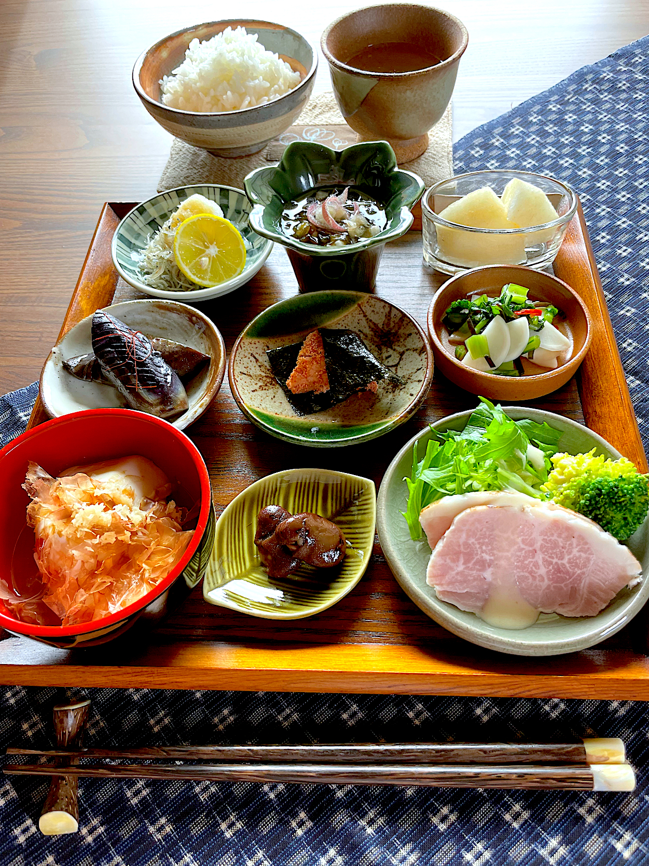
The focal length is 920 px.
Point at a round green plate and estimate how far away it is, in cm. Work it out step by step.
Pixel: (357, 409)
Edge pixels: (229, 376), (431, 360)
Size in pixels = sqrt((431 - 229)^2 + (376 - 360)^2) = 203 px
Actual size: about 10.0 cm
Depth = focal length * actual size / size in pixels = 920 * 10.0 / 203 = 45.3 cm
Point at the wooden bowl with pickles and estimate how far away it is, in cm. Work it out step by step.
Pixel: (509, 331)
Edge pixels: (427, 322), (590, 339)
Size in pixels = sqrt((590 - 427)^2 + (339 - 322)^2) = 164 px
Actual size: about 8.0 cm
Depth = focal length * actual size / size in pixels = 920 * 8.0 / 164 = 44.9 cm
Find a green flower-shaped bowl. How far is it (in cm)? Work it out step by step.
Pixel: (331, 172)
Edge pixels: (251, 214), (417, 200)
Size in pixels = sqrt((417 - 251)^2 + (214 - 200)^2) = 167 px
Actual size: about 8.7 cm
Depth = focal length * actual size / size in pixels = 920 * 8.7 / 167 = 47.9 cm
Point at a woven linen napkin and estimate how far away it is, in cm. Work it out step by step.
Pixel: (303, 130)
Edge pixels: (168, 161), (451, 135)
Size in pixels = sqrt((451 - 168)^2 + (161 - 135)^2) = 284 px
Actual size: about 18.9 cm
Depth = focal length * actual size / size in pixels = 920 * 18.9 / 284 = 61.2 cm
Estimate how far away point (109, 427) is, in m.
0.400
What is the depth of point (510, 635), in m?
0.366
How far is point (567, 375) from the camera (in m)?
0.437
